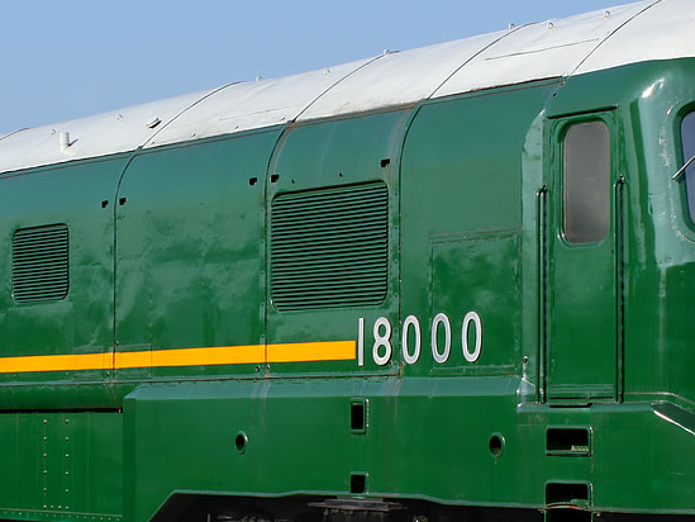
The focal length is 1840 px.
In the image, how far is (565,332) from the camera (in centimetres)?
1103

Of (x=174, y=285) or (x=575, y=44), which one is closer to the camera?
(x=575, y=44)

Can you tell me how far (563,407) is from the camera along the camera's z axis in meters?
10.9

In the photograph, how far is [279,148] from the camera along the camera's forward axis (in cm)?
1332

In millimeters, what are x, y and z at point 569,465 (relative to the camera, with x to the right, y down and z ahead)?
(1305, 1205, 10837)

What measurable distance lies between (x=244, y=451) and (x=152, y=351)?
1.57m

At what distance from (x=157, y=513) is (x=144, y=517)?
140mm

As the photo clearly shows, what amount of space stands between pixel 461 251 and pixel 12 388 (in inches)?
211

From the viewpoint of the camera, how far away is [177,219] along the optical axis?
1406 centimetres

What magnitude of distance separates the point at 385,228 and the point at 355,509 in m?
1.90

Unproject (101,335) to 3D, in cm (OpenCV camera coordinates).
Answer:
(-197, 59, 1472)

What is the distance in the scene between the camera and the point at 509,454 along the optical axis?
36.7 ft

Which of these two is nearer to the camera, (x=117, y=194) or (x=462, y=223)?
(x=462, y=223)

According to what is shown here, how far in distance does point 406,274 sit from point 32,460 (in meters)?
4.78

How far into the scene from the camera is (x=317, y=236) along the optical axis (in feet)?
42.3

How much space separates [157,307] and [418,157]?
3.01m

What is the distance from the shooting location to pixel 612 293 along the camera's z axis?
35.4 ft

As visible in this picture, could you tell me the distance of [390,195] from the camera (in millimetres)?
12314

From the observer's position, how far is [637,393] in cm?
1063

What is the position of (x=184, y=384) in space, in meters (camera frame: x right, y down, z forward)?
(-1.24, 0.93, 13.88)

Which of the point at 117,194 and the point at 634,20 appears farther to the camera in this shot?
the point at 117,194
